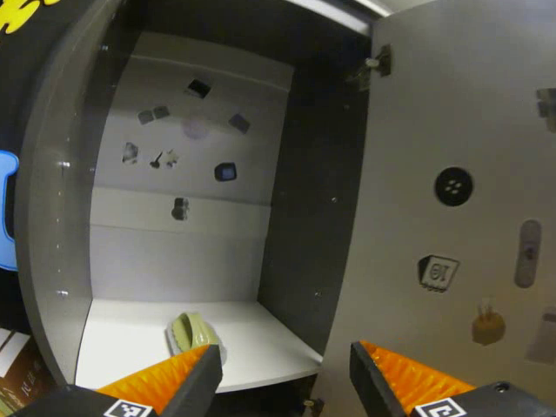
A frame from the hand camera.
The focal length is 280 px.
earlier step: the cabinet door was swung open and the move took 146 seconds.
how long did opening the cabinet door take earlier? it took 146 seconds.
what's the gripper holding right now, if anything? nothing, it's empty
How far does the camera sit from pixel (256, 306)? 550 mm or so.
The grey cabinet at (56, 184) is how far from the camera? I'd estimate 221 mm.
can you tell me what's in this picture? it's a wrist-camera view into an open grey cabinet with small stickers or pictures on its back wall and door, and a pale green object on the white bottom inside.
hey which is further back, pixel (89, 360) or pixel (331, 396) The farther one is pixel (331, 396).
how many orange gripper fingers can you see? there are two orange gripper fingers.
